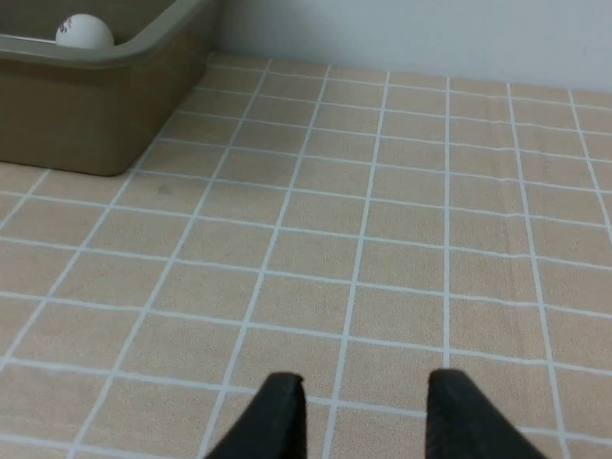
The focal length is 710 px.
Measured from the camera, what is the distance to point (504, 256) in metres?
0.38

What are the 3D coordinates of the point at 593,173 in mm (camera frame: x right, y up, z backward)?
(190, 37, -460)

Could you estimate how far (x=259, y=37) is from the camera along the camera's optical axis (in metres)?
0.58

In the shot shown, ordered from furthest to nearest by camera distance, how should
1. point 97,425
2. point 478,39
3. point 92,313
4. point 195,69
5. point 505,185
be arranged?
1. point 478,39
2. point 195,69
3. point 505,185
4. point 92,313
5. point 97,425

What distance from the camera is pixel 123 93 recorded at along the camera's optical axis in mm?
387

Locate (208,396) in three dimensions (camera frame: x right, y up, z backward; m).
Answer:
(-0.041, -0.070, -0.298)

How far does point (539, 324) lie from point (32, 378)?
232mm

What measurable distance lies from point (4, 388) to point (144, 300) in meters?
0.07

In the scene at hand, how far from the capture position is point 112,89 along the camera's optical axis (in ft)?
1.24

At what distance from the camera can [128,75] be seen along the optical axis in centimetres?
37.9

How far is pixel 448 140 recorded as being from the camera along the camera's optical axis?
489 mm

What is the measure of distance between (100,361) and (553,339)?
208mm

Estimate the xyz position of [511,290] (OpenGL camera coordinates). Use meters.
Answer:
(0.106, -0.031, -0.360)

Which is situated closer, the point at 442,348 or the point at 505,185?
the point at 442,348

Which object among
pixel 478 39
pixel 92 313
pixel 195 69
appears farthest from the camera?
pixel 478 39

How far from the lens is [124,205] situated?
41.0cm

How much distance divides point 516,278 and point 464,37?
258 millimetres

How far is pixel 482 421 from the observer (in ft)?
0.31

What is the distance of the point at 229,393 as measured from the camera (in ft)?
0.98

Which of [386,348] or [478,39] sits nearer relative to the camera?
[386,348]

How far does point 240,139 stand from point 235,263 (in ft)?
0.43

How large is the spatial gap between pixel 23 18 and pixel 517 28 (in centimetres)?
38.6
